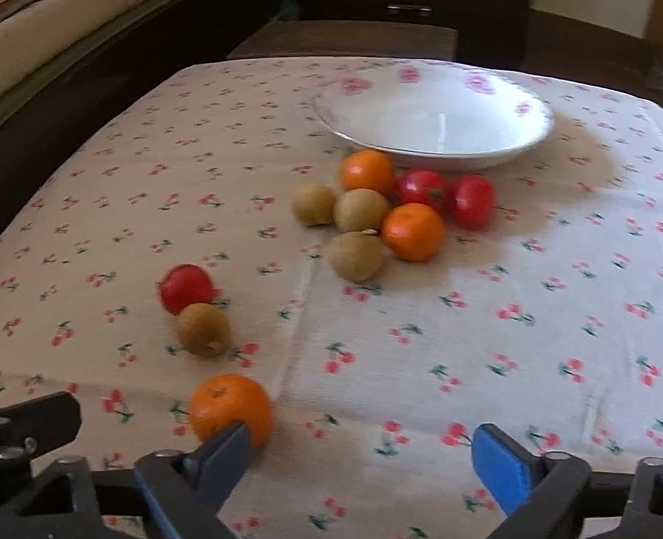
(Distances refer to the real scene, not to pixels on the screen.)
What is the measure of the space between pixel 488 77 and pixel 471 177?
0.165 m

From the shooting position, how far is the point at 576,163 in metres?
0.309

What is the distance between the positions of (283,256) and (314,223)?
0.029 meters

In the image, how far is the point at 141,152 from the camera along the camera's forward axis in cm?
34.9

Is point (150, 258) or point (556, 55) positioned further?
point (556, 55)

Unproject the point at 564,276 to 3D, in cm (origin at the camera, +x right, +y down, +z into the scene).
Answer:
(13.1, 0.1, 23.0)

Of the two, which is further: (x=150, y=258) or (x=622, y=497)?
(x=150, y=258)

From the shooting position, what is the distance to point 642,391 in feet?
0.575

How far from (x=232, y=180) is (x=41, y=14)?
0.951 ft

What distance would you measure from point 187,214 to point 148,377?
0.123 metres

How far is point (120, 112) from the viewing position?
46.3cm

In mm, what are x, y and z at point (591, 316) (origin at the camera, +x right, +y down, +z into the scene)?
(138, 22, 210)

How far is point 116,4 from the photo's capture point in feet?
1.376

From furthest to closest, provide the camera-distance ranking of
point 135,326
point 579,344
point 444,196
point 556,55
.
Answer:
point 556,55
point 444,196
point 135,326
point 579,344

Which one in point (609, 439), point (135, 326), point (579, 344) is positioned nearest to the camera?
point (609, 439)

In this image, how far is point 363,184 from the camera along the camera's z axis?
0.869 feet

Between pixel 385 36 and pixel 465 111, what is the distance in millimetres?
246

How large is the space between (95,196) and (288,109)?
185 mm

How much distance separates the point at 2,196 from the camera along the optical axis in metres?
0.314

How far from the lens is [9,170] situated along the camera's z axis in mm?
319

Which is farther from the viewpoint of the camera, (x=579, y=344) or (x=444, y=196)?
(x=444, y=196)

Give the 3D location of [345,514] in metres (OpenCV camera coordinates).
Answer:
(0.004, 0.093, 0.154)

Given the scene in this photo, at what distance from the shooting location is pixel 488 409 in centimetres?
18.1
